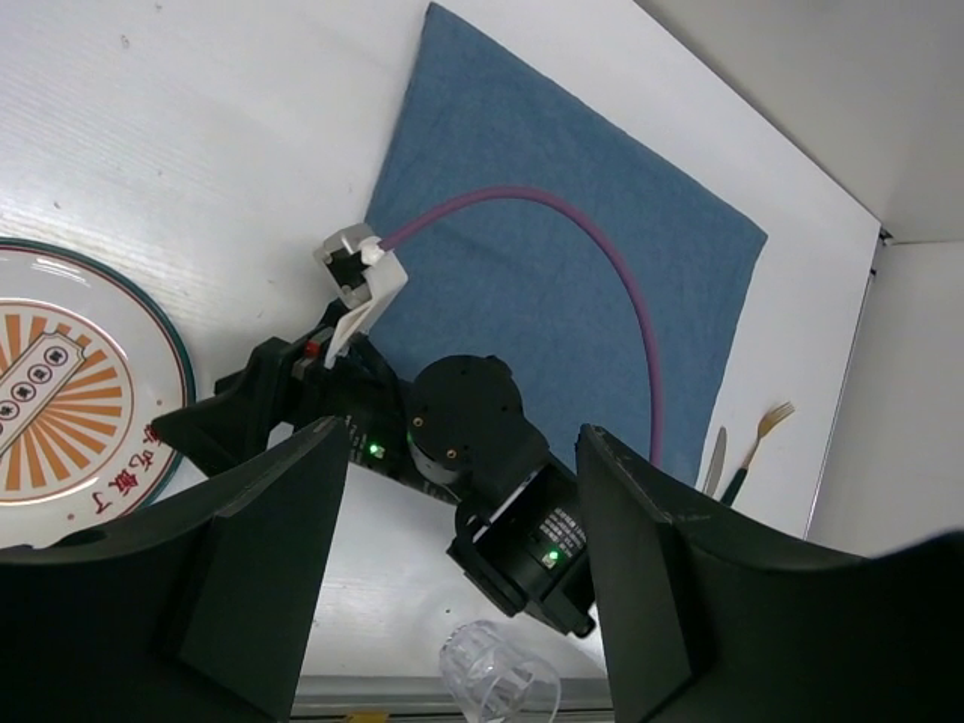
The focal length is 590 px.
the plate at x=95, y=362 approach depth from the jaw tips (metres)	0.162
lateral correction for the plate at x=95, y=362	left
